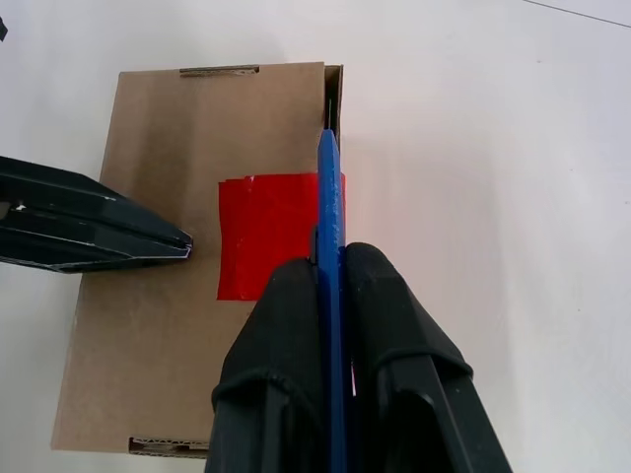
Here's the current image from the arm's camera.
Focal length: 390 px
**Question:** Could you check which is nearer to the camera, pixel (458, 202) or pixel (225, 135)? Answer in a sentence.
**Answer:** Pixel (225, 135) is nearer.

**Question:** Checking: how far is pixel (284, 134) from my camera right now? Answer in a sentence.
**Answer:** I'd say 14.1 centimetres.

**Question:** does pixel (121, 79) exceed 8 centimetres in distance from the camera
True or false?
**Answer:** True.

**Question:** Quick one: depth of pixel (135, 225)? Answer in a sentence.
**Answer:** I'd estimate 11.9 centimetres.

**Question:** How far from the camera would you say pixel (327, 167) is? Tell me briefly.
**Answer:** 9.9 centimetres, roughly.

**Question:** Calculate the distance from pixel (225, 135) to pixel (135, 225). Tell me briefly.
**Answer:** About 4.8 centimetres.

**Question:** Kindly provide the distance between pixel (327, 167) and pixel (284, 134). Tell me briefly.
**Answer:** roughly 4.8 centimetres

